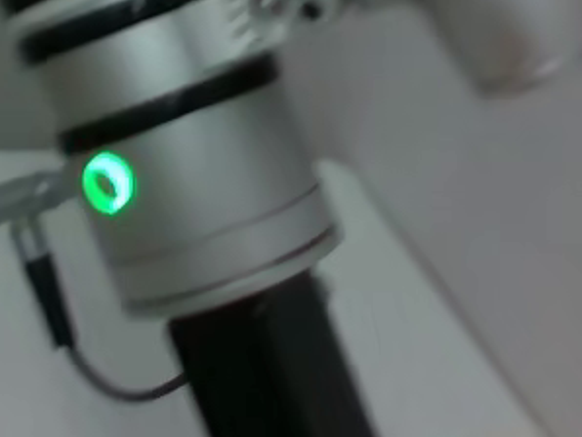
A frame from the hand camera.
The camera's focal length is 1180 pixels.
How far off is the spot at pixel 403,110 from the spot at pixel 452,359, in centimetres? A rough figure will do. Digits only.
18

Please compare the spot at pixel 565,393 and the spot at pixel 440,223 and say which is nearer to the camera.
spot at pixel 565,393

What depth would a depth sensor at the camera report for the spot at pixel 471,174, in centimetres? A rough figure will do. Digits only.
72

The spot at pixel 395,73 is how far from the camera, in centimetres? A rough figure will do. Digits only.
78

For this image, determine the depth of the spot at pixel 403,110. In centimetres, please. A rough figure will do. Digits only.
78

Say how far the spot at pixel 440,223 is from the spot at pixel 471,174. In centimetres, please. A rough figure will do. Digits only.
5

